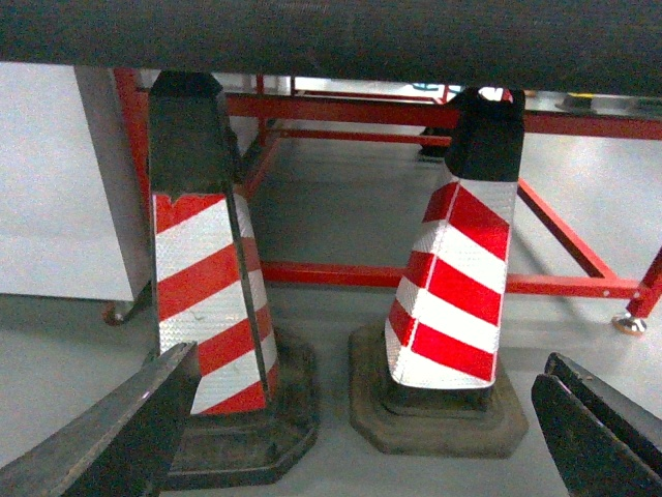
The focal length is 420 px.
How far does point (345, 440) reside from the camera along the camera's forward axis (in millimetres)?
842

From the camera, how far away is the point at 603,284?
3.636ft

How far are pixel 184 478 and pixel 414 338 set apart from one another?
47.6 cm

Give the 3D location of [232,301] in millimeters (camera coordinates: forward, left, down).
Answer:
(654, 168, 67)

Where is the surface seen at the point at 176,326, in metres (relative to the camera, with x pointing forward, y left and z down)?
(0.661, 0.260, 0.107)

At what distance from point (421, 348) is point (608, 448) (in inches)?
29.05

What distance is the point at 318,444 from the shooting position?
829mm

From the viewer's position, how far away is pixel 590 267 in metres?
1.206

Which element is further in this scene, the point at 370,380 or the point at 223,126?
the point at 370,380

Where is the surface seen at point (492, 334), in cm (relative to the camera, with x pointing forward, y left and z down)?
(77.6, -28.7, 14.2)

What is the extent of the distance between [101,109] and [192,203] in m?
0.452

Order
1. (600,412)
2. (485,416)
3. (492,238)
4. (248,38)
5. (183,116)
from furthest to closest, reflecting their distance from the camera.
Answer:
(485,416)
(492,238)
(183,116)
(248,38)
(600,412)

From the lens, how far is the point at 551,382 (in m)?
0.098

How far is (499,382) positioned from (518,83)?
81.1cm

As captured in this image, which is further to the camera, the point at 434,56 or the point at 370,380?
the point at 370,380

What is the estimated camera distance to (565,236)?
133.5 cm

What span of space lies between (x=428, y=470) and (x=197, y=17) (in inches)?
32.13

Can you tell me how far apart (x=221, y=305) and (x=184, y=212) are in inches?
6.24

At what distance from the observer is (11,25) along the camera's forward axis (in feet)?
0.894

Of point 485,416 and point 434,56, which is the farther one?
point 485,416

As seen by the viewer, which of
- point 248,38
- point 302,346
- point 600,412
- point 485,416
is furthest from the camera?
point 302,346

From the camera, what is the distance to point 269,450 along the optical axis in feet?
2.458

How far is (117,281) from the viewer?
1.004 meters
